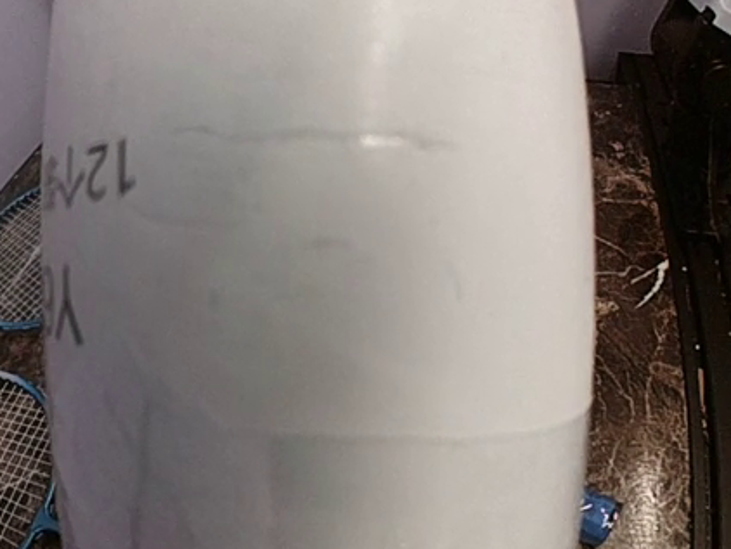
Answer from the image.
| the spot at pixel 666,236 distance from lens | 439 millimeters |
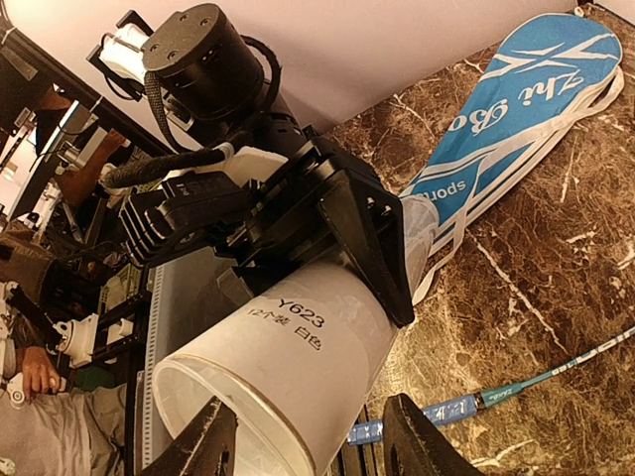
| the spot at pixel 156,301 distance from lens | 744 millimeters |
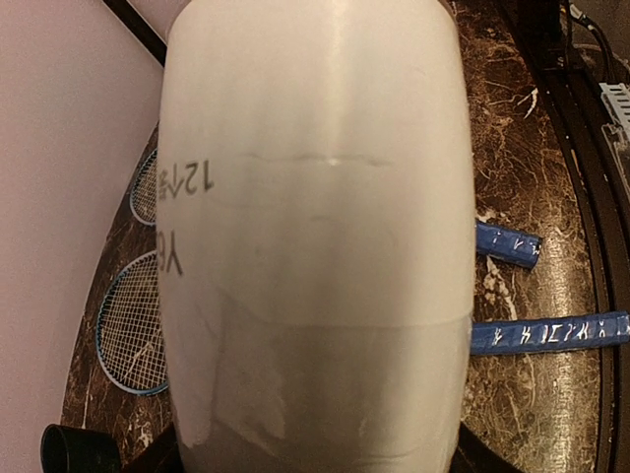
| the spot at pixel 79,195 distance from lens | 540 millimeters |
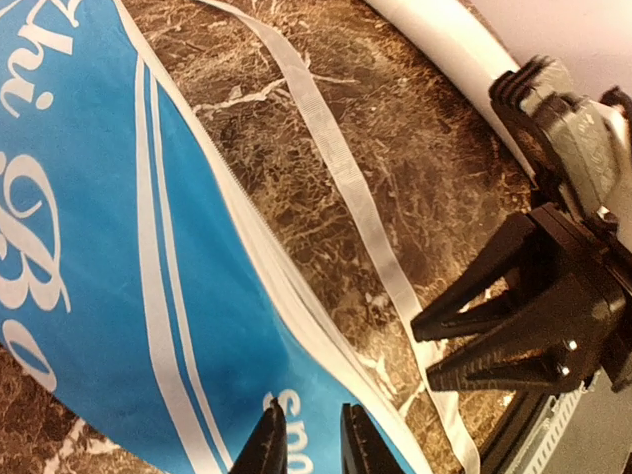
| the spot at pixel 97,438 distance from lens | 133 millimeters |
